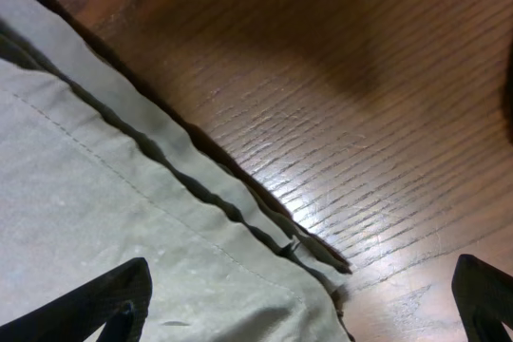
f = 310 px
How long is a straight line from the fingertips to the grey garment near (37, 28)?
13.2 cm

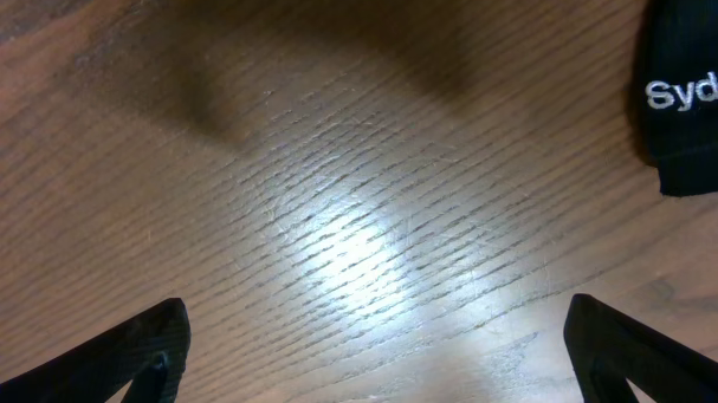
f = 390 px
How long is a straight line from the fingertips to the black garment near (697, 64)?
13.0 cm

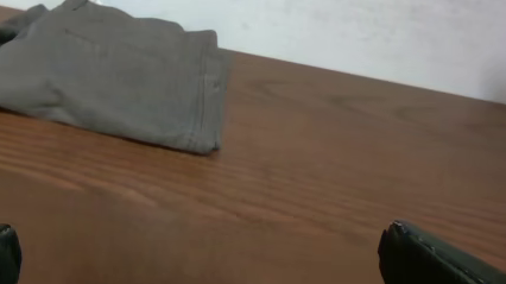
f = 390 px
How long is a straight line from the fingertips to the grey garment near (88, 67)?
36.1 cm

